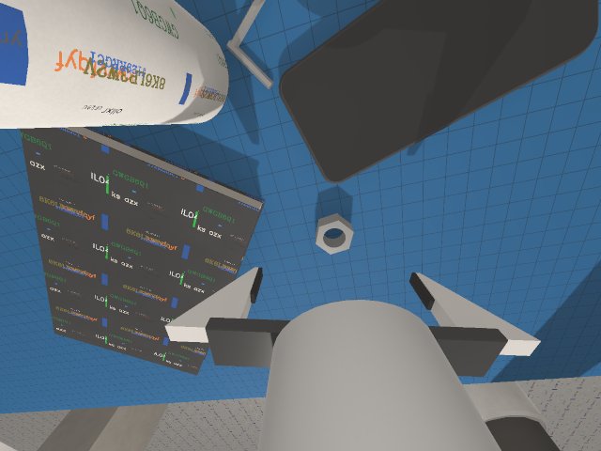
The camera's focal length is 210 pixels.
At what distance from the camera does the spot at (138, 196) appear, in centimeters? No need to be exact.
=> Looks like 15cm.
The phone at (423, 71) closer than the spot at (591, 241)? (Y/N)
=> Y
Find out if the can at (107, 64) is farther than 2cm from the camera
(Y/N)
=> Y
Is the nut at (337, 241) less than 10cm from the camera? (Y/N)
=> N
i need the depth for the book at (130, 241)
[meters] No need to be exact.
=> The camera is 0.16m from the book at (130, 241).
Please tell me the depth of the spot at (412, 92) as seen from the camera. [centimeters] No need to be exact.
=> Roughly 12cm.
